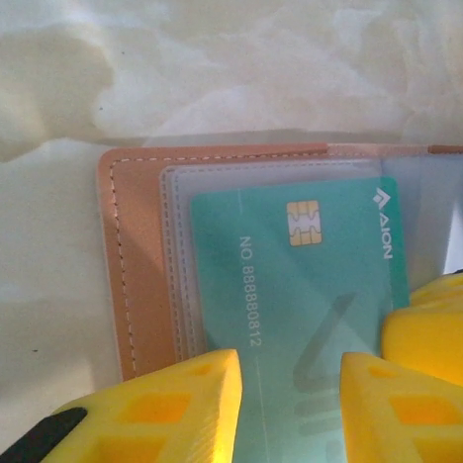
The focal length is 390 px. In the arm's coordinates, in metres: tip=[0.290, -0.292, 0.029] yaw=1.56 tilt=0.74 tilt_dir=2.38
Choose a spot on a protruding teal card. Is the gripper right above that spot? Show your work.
Protruding teal card: pixel (303, 274)
Going straight down, the gripper lands at: (279, 365)
Gap right in the picture ≈ 0.006 m
Gap up in the picture ≈ 0.023 m
Picture right, in the arm's axes = (cos(yaw), sin(yaw)) = (cos(1.56), sin(1.56)) = (0.011, 1.000)
Picture up, in the arm's axes = (-sin(yaw), cos(yaw)) = (-1.000, 0.011)
Move = gap right × picture right + gap up × picture up = 0.006 × (0.011, 1.000) + 0.023 × (-1.000, 0.011) = (-0.023, 0.006) m
Target = tip + move = (0.290, -0.292) + (-0.023, 0.006) = (0.267, -0.286) m
Distance to move = √((-0.023)² + 0.006²) = 0.024 m
Lined up (within 0.02 m)? 0.024 ≥ 0.02, so no
